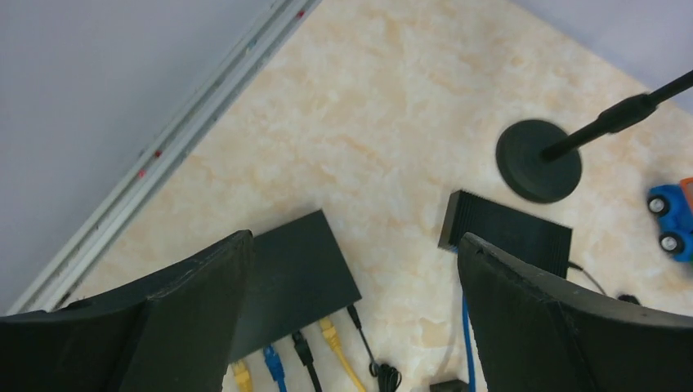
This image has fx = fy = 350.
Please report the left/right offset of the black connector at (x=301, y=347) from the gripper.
Looks like 48 mm to the left.
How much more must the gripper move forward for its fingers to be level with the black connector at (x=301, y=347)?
Approximately 25 mm.
